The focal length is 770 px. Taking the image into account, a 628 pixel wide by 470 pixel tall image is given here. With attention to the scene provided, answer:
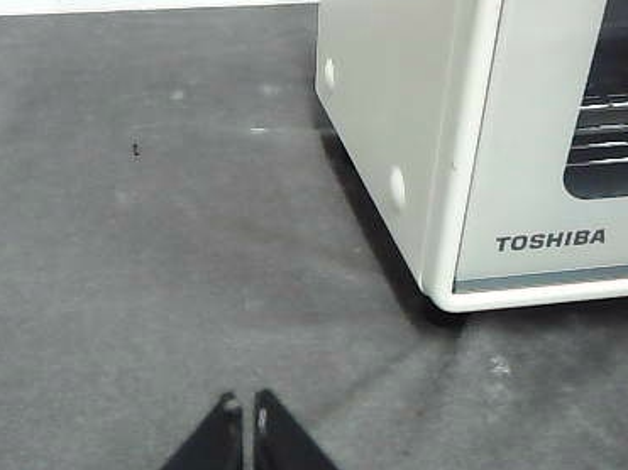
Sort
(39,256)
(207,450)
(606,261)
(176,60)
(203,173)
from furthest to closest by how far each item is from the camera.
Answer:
(176,60)
(203,173)
(39,256)
(606,261)
(207,450)

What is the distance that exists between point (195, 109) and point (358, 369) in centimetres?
25.3

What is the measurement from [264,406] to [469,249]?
0.176 meters

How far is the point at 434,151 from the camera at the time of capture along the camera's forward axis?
26.4 centimetres

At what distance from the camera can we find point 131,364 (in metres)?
0.292

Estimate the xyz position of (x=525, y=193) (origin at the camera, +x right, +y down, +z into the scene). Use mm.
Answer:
(72, -14, 269)

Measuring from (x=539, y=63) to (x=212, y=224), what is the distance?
0.187 metres

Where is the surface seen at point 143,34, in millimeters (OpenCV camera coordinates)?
(-137, -161, 606)

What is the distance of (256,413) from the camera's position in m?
0.107

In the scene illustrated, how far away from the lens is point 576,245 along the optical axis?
11.31 inches

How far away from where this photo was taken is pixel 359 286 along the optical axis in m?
0.341

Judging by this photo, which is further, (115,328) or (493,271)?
(115,328)

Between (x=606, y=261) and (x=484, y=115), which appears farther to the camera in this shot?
(x=606, y=261)

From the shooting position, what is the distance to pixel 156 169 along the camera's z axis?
42.1 centimetres

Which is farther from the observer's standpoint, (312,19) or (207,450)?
(312,19)

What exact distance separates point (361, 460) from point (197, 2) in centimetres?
50.4

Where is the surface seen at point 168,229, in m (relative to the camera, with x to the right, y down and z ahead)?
(-0.071, -0.003, 0.372)

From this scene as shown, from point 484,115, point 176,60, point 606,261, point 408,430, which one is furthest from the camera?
point 176,60

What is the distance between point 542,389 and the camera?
29.3cm

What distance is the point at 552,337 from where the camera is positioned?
318 millimetres

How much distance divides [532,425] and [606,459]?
0.025m

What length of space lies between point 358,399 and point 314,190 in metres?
0.153

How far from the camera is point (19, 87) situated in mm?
511
